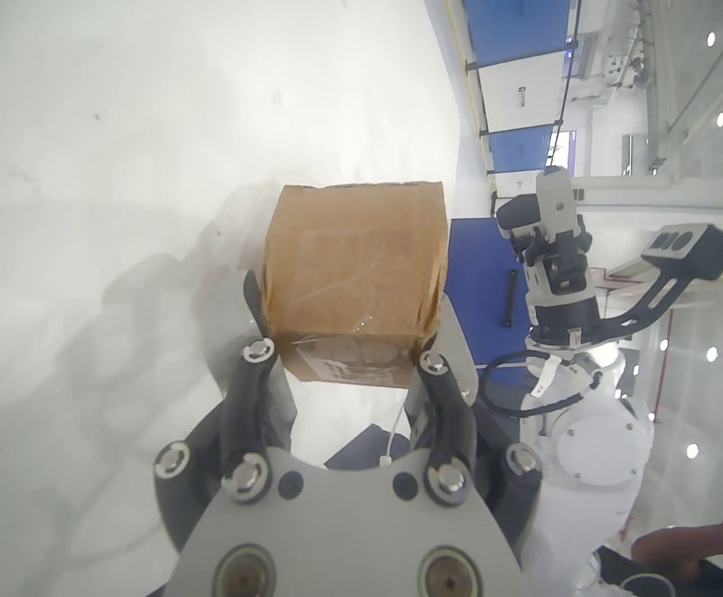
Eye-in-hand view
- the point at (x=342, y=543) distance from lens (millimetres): 50
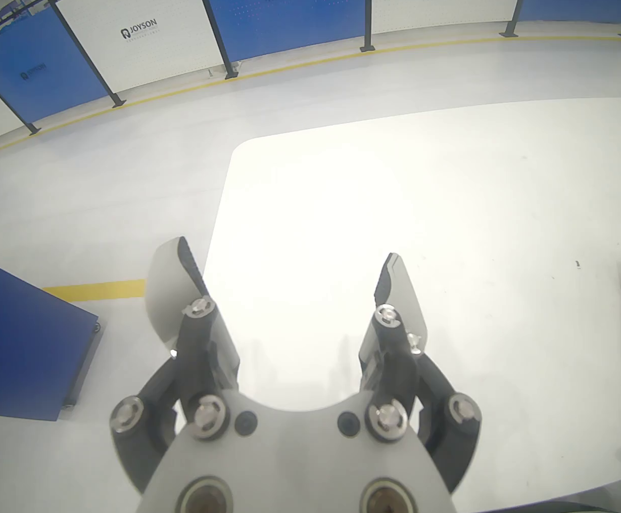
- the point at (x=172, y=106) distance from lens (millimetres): 2401
